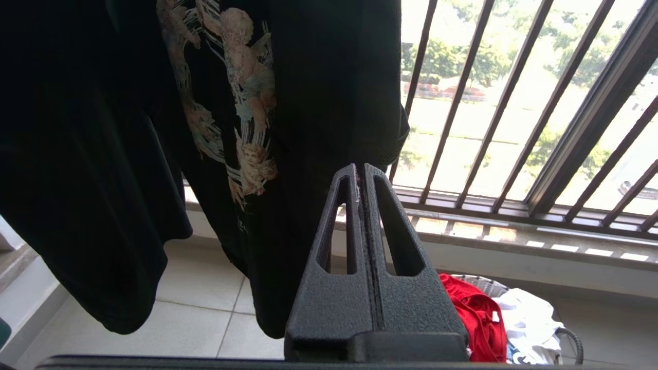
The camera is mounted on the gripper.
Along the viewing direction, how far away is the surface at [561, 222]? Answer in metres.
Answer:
That's 1.146 metres.
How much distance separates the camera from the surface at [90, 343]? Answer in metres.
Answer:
About 1.069 metres.
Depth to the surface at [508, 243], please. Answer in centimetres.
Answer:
That's 112.7 centimetres.
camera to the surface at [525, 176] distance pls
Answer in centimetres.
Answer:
It's roughly 113.2 centimetres from the lens.
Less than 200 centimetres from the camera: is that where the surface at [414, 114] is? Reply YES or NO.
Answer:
YES
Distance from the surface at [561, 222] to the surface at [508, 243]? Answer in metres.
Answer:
Best guess: 0.203 metres.
